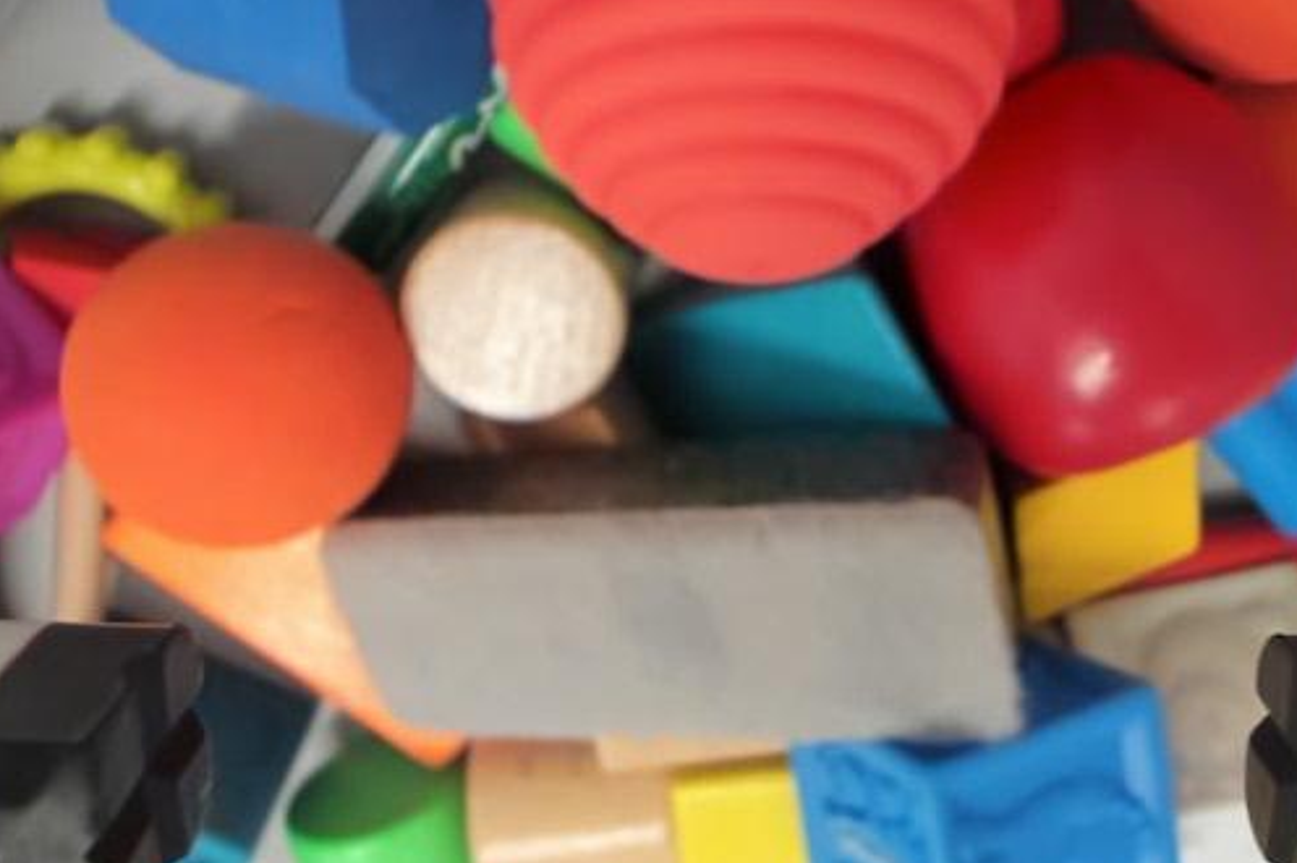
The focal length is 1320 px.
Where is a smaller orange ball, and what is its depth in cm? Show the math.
Position in the image: (236, 377)
Edges: (236, 226), (236, 542)
Span in pixels = 542 - 226 = 316 px
Physical span: about 5.6 cm
Depth = focal length * physical span / span in pixels = 1320 * 5.6 / 316 = 23.4 cm
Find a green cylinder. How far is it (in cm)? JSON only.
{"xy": [377, 827], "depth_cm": 29.5}
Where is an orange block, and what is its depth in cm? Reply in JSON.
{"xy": [265, 597], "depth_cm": 29.1}
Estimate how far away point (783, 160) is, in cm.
17.7
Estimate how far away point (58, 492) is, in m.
0.283
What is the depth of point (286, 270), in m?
0.232
